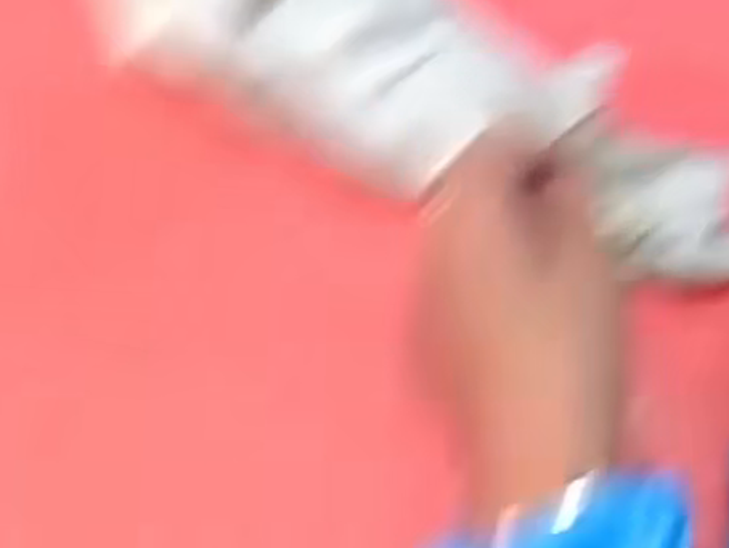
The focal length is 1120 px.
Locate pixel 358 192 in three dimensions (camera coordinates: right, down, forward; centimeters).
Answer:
(-0.2, -3.3, 44.1)

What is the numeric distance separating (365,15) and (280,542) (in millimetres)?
209

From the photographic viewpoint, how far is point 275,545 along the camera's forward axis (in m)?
0.436

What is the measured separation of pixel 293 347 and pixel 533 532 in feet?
0.489

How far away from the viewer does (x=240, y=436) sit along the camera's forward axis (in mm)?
446

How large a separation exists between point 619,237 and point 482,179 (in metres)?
0.057

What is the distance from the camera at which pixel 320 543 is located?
0.437 metres

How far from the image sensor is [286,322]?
0.448m

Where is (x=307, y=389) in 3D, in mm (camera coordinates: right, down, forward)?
(-23, 46, 449)

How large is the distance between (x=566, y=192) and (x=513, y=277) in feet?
0.124

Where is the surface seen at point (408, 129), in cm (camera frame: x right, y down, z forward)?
(1.8, -5.7, 43.9)

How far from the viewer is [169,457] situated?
0.441 meters

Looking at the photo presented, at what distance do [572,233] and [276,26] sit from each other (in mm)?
145

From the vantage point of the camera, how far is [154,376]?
444mm

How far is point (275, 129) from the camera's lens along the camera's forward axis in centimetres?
43.9

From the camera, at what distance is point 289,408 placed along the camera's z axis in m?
0.448

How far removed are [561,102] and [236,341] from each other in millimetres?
162

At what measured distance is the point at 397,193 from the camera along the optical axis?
0.441 m
